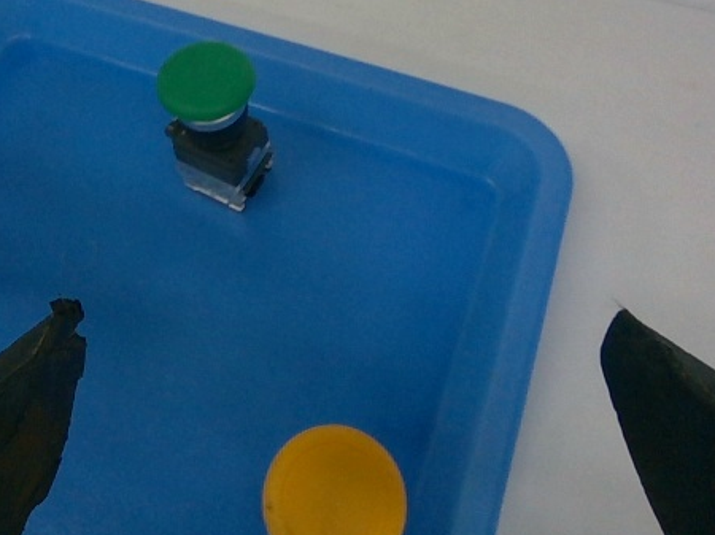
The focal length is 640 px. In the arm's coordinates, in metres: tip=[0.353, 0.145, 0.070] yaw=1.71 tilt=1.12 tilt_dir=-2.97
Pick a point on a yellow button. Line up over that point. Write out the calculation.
Yellow button: pixel (334, 491)
Where the gripper would land: (339, 454)
Error right in the picture ≈ -0.001 m
Error up in the picture ≈ -0.009 m
Picture right, in the arm's axes = (cos(yaw), sin(yaw)) = (cos(1.71), sin(1.71)) = (-0.139, 0.990)
Picture up, in the arm's axes = (-sin(yaw), cos(yaw)) = (-0.990, -0.139)
Move = error right × picture right + error up × picture up = -0.001 × (-0.139, 0.990) + (-0.009) × (-0.990, -0.139) = (0.009, 0.000) m
Target = tip + move = (0.353, 0.145) + (0.009, 0.000) = (0.362, 0.145) m
Distance to move = √(0.009² + 0.000²) = 0.009 m
Lined up to begin with (within 0.02 m)? 0.009 < 0.02, so yes
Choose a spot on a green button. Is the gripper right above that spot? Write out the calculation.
Green button: pixel (205, 81)
Where the gripper would land: (339, 454)
Error right in the picture ≈ -0.048 m
Error up in the picture ≈ 0.134 m
Picture right, in the arm's axes = (cos(yaw), sin(yaw)) = (cos(1.71), sin(1.71)) = (-0.139, 0.990)
Picture up, in the arm's axes = (-sin(yaw), cos(yaw)) = (-0.990, -0.139)
Move = error right × picture right + error up × picture up = -0.048 × (-0.139, 0.990) + 0.134 × (-0.990, -0.139) = (-0.126, -0.066) m
Target = tip + move = (0.353, 0.145) + (-0.126, -0.066) = (0.227, 0.079) m
Distance to move = √((-0.126)² + (-0.066)²) = 0.142 m
Lined up (within 0.02 m)? 0.142 ≥ 0.02, so no
